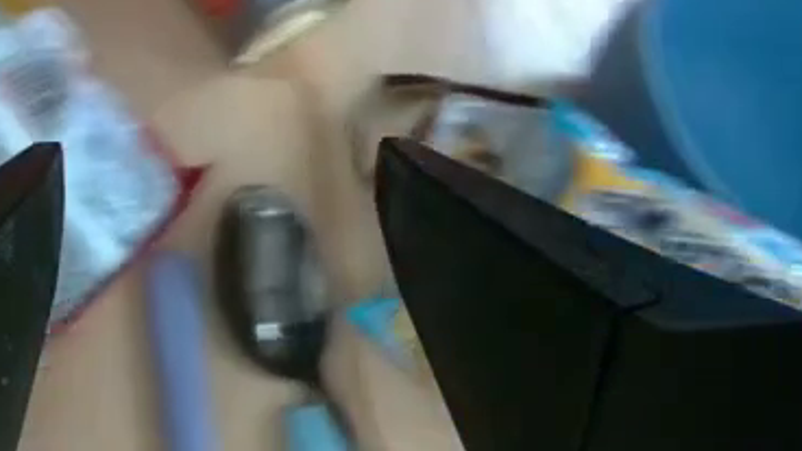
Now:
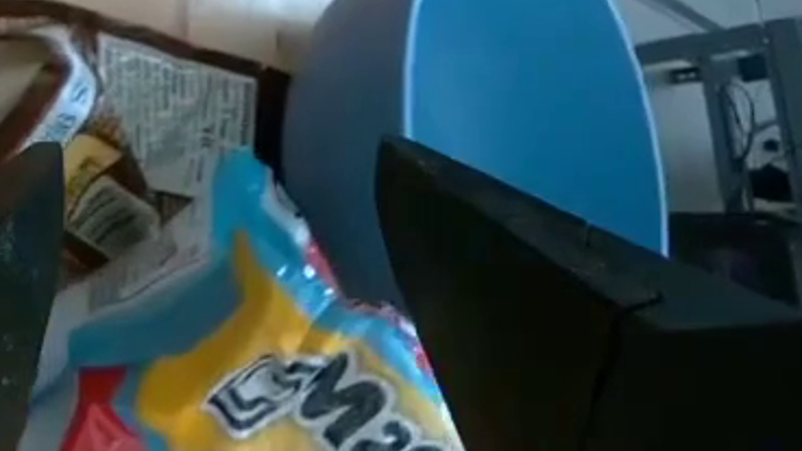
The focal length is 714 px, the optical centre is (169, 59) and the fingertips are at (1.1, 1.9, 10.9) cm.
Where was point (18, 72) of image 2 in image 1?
[418, 105]
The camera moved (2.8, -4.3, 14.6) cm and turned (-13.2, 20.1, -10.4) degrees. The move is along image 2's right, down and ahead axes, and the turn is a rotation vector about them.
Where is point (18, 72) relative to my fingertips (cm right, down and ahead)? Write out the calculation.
Match in image 1: (418, 105)
Lens distortion: small
Without the rotation = (418, 105) rotated by (13.2, -20.1, 10.4) degrees = (162, -39)
Disparity in x = 162 - 18 = 144 px
Pixels from centre = 162 - 169 = -7 px
Depth = (focal length * move right - pixels from centre * move ahead) / disparity = (714 * 2.8 - (-7) * 14.6) / 144 = (1999.2 - (-102.2)) / 144 = 2101.4 / 144 = 14.6 cm
Right of the camera = (x - centre x) * depth / focal length = (18 - 169) * 14.6 / 714 = -3.1 cm
Down from the camera = (y - centre y) * depth / focal length = (72 - 59) * 14.6 / 714 = 0.3 cm
Offset = (right, down, depth) - fingertips = (-3.1, 0.3, 14.6) - (1.1, 1.9, 10.9) = (-4.2, -1.6, 3.7) cm
Between the fingers? no
